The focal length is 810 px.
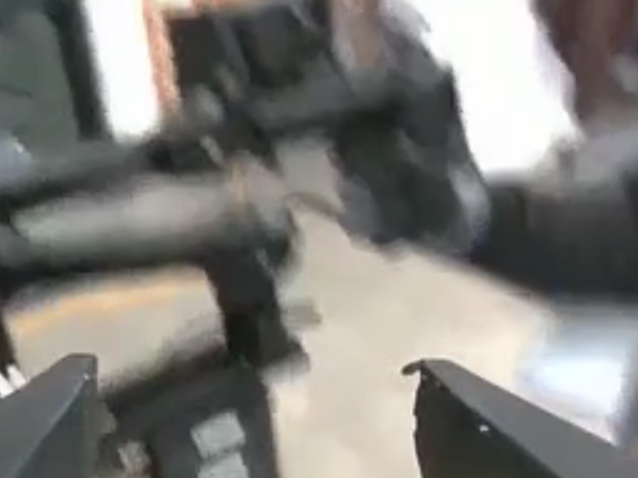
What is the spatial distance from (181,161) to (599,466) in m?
0.666

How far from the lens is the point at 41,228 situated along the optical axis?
2.164 ft

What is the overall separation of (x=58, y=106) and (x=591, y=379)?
2971mm

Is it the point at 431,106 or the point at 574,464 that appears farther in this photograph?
the point at 431,106

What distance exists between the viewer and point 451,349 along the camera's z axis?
2.307 meters

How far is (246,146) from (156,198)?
3.63 inches

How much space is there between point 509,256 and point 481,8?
273.3 cm

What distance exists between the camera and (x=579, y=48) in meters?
3.050

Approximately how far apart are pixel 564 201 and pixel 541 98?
2.712 meters

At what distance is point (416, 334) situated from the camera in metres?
2.382

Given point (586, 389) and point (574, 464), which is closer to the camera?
point (574, 464)

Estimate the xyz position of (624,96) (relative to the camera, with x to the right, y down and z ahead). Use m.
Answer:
(1.062, -0.507, 3.115)

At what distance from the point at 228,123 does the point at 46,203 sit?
0.581 feet

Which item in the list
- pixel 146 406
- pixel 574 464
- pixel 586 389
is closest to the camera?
pixel 574 464

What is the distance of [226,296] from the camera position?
713mm

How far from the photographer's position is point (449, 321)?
7.974ft

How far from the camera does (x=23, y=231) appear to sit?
25.49 inches

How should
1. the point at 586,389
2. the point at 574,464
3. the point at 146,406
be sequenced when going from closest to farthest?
the point at 574,464 → the point at 146,406 → the point at 586,389

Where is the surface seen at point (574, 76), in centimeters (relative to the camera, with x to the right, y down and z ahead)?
(88.6, -57.9, 309.1)

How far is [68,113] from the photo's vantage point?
3.383 meters

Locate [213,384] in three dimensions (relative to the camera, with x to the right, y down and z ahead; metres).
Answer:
(-0.097, 0.132, 0.731)

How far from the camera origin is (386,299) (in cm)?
257.4
